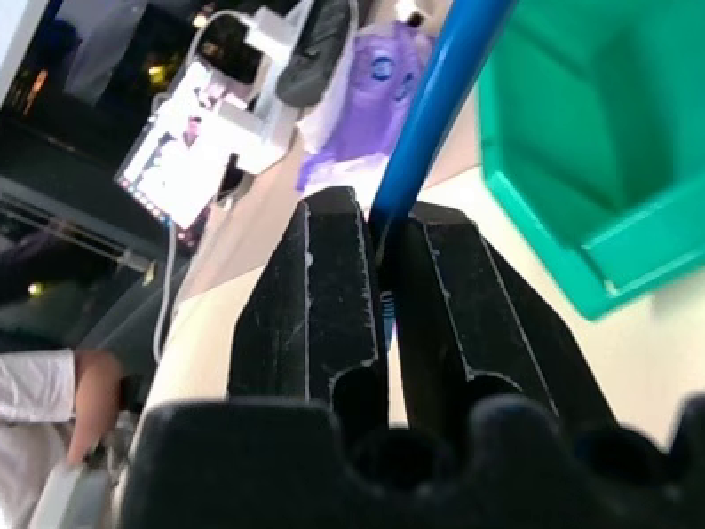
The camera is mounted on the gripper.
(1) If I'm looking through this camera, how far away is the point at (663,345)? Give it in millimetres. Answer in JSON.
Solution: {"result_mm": 260}
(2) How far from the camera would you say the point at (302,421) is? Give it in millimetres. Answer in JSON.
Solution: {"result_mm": 62}
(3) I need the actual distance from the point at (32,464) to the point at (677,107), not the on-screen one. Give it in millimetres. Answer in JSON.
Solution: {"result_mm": 1031}
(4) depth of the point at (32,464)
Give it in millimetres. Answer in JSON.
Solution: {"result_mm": 1040}
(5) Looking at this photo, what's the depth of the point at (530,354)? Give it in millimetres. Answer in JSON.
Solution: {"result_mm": 72}
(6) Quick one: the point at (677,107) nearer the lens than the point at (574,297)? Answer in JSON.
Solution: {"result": false}
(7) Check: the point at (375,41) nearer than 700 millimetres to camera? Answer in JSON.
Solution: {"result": true}
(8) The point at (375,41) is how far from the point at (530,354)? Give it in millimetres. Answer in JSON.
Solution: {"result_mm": 436}
